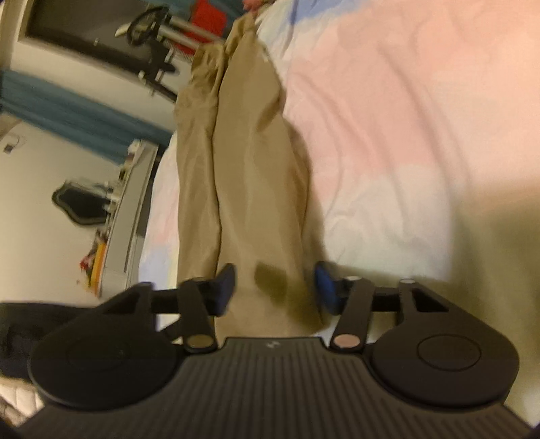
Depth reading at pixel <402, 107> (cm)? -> 14.1 centimeters or so.
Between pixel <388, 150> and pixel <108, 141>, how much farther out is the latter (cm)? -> Estimated 165.2 centimeters.
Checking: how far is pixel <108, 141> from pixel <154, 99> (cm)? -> My estimate is 57.9 centimeters.
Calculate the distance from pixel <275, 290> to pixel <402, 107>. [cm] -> Straight line: 14.4 centimeters.
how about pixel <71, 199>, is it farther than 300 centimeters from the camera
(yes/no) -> No.
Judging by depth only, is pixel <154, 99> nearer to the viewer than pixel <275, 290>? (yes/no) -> No.
